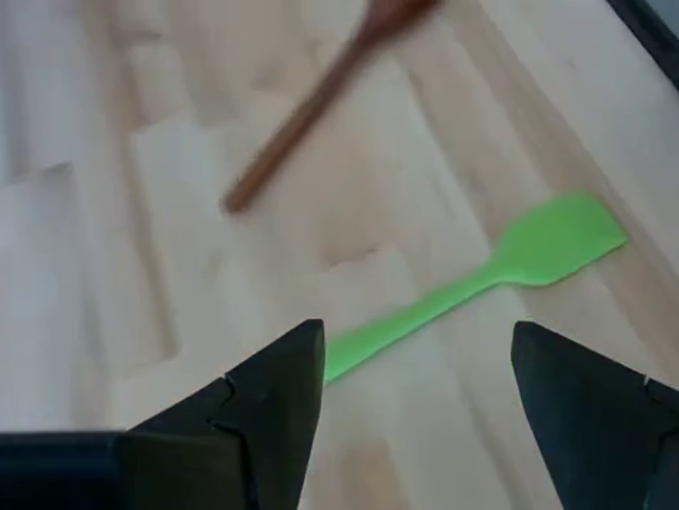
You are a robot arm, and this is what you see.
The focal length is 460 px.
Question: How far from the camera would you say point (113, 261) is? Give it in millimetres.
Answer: 284 mm

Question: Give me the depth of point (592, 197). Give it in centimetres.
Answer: 24.0 cm

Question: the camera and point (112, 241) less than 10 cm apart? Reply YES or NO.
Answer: NO

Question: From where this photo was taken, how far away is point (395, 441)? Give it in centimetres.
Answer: 21.9 cm

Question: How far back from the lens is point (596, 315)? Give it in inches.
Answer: 8.6 in

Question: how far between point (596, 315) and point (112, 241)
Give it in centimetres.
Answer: 27.8 cm

